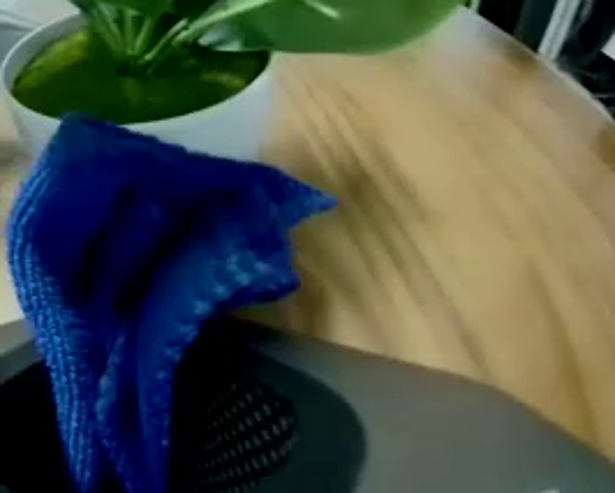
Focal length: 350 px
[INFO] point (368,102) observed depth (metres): 0.24
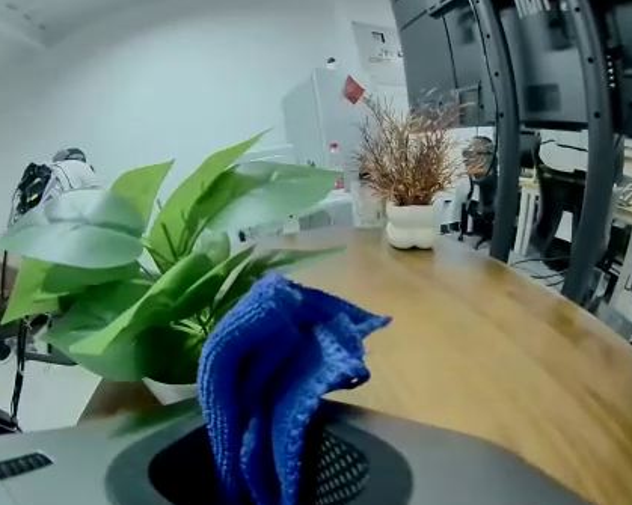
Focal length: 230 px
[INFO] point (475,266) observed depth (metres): 0.35
